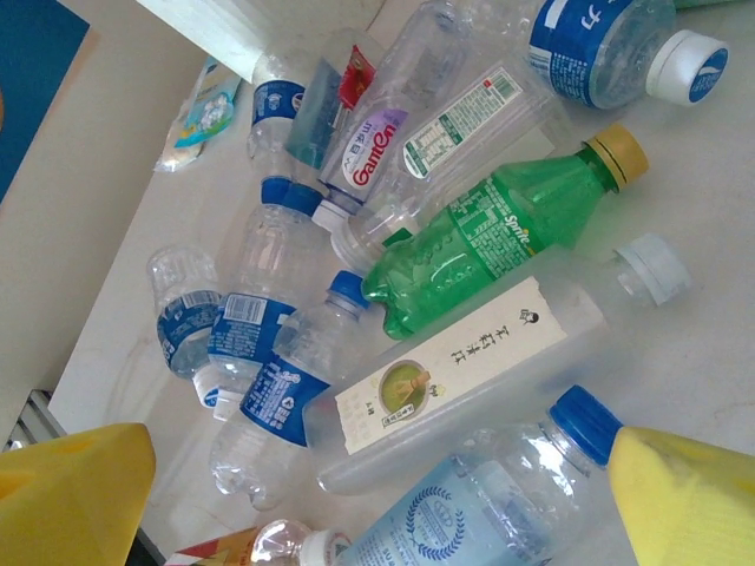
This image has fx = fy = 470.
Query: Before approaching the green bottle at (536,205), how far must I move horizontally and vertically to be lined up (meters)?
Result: 0.076 m to the right / 0.004 m up
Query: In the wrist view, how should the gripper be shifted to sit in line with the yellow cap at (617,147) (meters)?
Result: 0.114 m to the right / 0.031 m up
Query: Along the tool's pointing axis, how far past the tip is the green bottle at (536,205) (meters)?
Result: about 0.152 m
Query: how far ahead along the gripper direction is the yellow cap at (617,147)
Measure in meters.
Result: about 0.161 m
